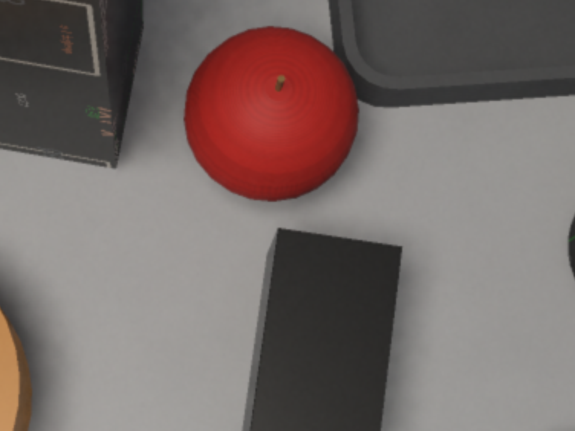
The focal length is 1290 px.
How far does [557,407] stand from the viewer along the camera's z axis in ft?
1.666

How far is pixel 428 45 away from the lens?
1.753 feet

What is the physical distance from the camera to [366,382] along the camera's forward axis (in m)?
0.455

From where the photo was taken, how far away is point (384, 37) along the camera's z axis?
0.533m

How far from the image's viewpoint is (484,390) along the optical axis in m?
0.506

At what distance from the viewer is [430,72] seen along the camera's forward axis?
0.531 meters

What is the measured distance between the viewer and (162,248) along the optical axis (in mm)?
506
